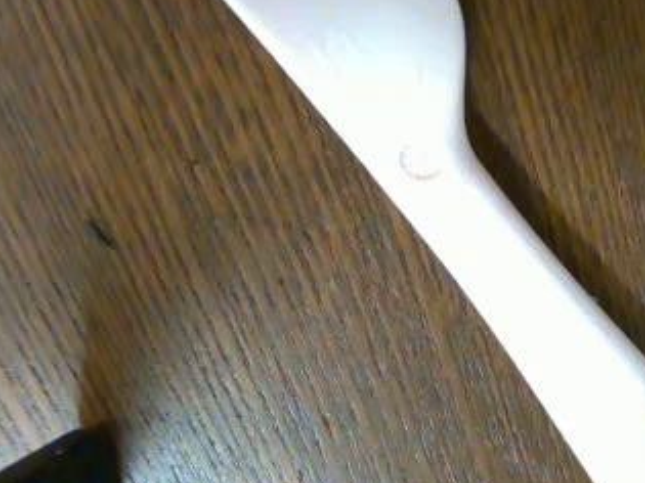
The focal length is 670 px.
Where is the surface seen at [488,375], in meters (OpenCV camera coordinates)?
(0.026, 0.021, 0.103)

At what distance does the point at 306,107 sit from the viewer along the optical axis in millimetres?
89

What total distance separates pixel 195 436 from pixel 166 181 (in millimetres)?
40

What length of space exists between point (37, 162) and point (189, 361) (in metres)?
0.03

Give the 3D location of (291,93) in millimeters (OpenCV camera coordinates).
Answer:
(-4, -19, 88)

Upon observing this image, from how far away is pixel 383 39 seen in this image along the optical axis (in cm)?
8.5

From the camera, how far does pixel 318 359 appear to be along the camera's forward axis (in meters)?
0.10

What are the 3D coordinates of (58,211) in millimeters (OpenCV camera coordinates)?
(-34, -4, 93)

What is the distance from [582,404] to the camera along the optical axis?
10.2 cm

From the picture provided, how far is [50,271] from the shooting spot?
9.5cm

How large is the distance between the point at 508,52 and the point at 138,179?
5.2cm

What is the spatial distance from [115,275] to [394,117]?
0.04 meters

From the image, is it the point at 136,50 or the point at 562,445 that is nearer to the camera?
the point at 136,50

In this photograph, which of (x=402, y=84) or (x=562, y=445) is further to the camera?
(x=562, y=445)

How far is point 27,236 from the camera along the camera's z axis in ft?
0.31

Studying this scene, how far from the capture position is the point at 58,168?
9.1cm

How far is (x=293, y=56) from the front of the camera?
8.5cm

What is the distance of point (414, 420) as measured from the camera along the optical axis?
105 millimetres

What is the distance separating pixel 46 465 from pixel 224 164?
0.04 meters

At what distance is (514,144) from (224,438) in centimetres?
6.2
